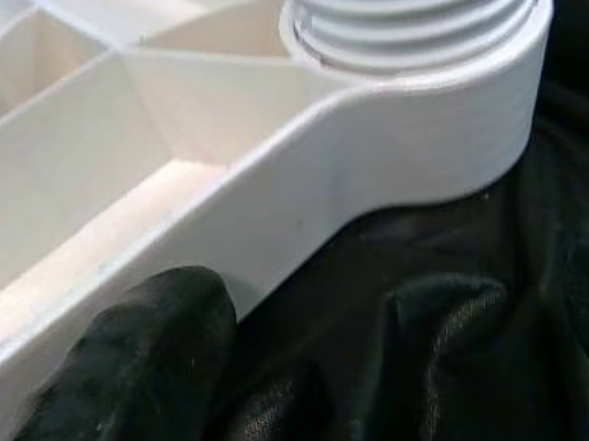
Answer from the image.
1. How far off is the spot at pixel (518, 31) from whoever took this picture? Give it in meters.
0.107 meters
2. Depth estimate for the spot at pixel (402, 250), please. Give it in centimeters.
12.8 centimeters
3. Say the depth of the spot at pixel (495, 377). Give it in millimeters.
104 millimeters
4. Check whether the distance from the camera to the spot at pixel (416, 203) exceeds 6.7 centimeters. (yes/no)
yes
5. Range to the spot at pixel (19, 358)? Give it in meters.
0.082 meters
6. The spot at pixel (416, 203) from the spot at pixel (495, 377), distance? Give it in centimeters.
4.4 centimeters
